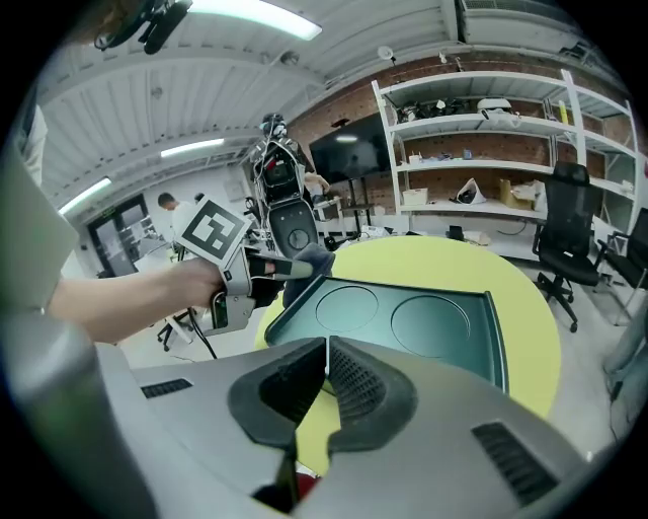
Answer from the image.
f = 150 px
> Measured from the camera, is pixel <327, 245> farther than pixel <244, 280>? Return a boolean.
true
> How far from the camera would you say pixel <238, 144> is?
315cm
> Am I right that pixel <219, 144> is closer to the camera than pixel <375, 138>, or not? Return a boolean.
false
